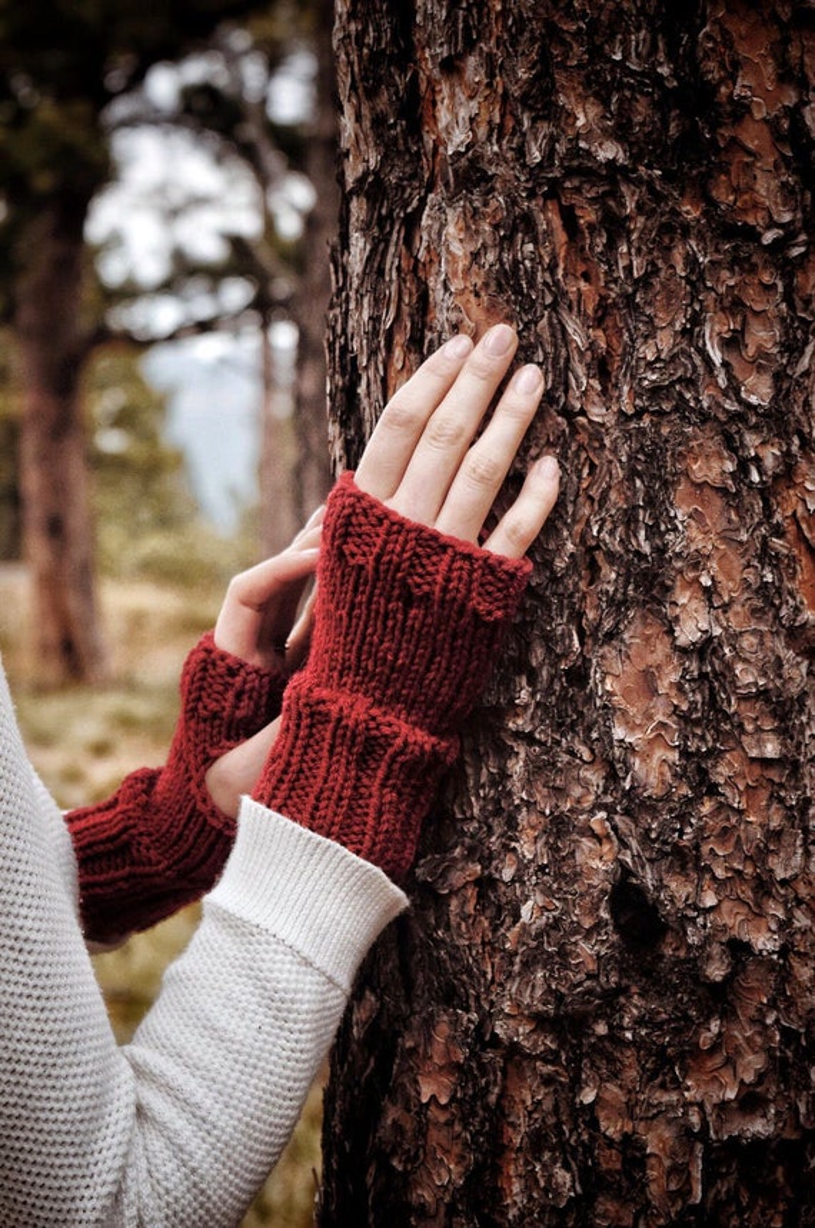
Prompt: what is distance of the knitted mitten near (385, 676) to the camera
Response: 493 millimeters.

Prompt: What is the Euclidean distance between the knitted mitten near (385, 676) and the surface at (695, 814)?
Response: 127 millimeters.

Prompt: Please give distance of the surface at (795, 959) from the surface at (685, 709).
Response: 103 millimeters.

Prompt: The surface at (695, 814) — depth?
Response: 498 millimeters.

